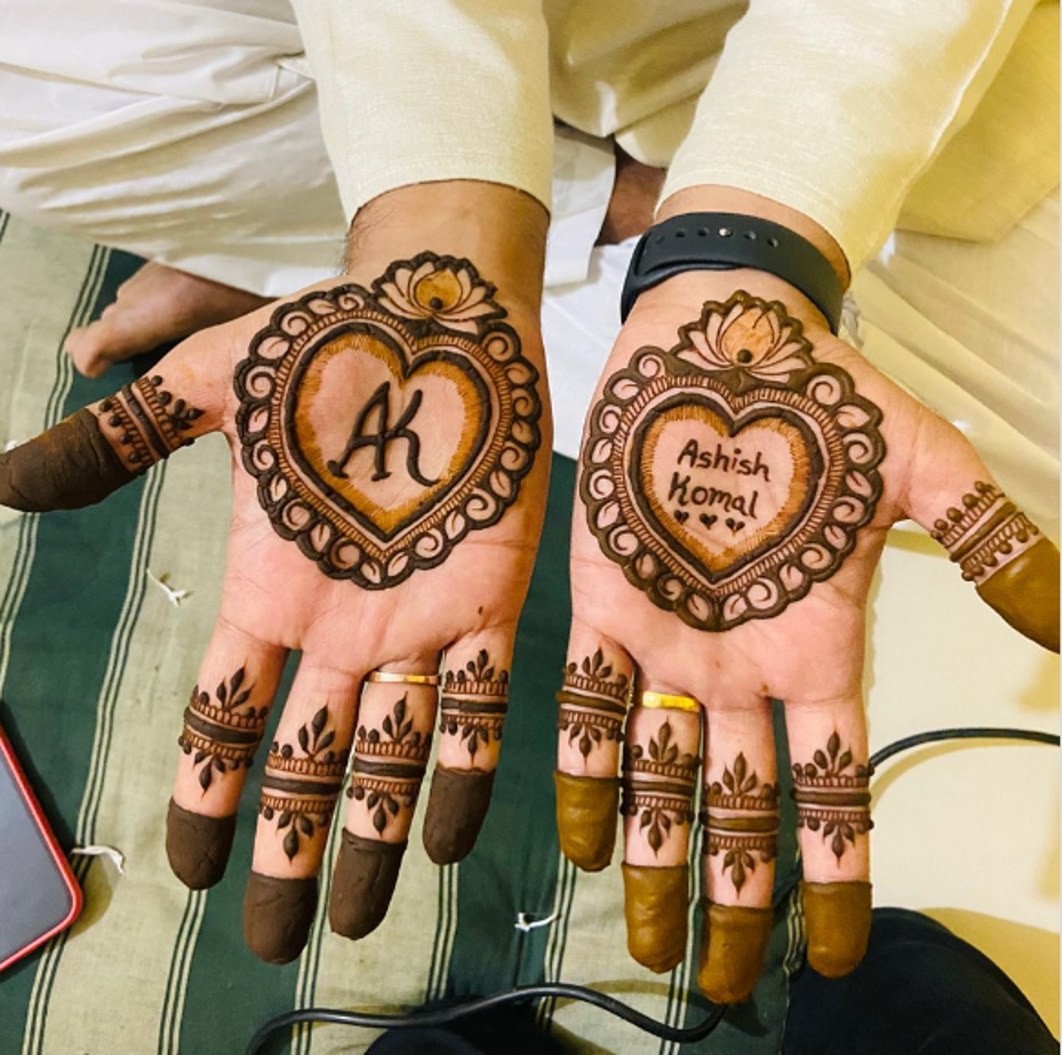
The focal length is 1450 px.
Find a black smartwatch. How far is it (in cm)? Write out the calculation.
Pixel: (729, 256)
Edges: (634, 246), (837, 274)
Size in the image = √((837 - 634)² + (274 - 246)²) = 205 px
Physical size ≈ 6.2 cm
Distance = focal length × physical size / size in the image = 1450 × 6.2 / 205 = 43.9 cm
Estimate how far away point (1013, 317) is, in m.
0.500
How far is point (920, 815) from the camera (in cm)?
56.0
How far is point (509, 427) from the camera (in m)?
0.441
